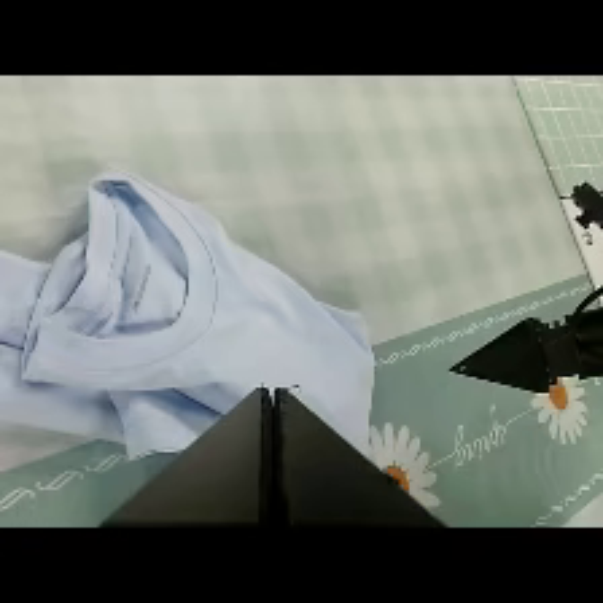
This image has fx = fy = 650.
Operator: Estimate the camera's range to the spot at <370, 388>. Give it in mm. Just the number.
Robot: 629
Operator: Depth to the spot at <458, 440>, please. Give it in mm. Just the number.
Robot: 681
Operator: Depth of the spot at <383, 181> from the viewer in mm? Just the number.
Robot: 729
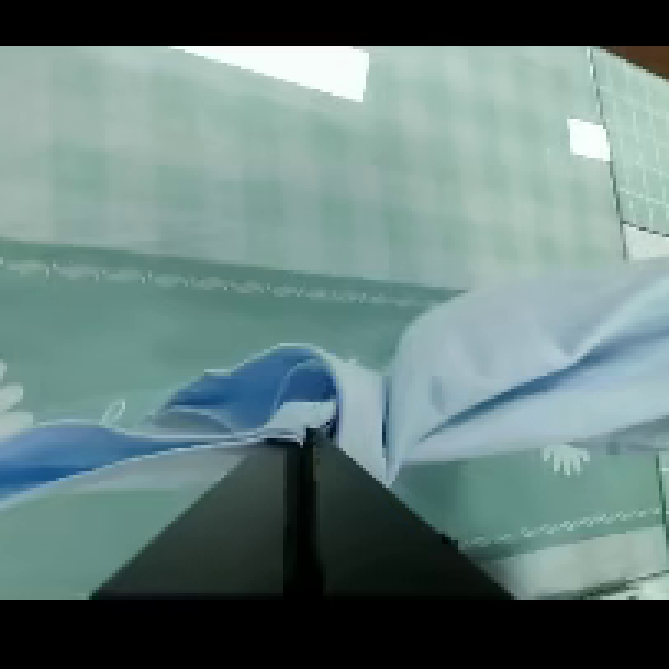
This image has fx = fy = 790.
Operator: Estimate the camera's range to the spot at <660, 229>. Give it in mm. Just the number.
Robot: 1083
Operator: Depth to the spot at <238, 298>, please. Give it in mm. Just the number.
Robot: 613
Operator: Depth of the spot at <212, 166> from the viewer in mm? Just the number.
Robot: 627
